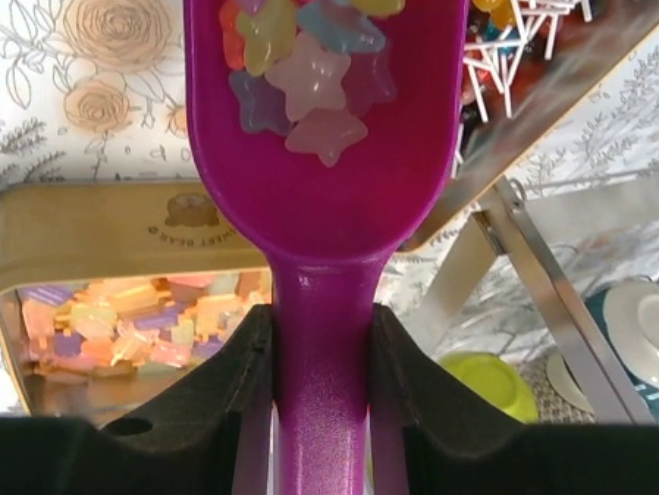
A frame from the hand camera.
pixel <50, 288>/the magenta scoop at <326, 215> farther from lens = pixel <50, 288>
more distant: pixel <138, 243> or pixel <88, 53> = pixel <138, 243>
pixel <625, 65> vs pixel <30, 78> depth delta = 8.7 centimetres
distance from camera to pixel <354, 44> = 11.3 centimetres
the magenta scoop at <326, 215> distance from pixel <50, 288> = 25.5 centimetres
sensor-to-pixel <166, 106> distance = 25.5 centimetres
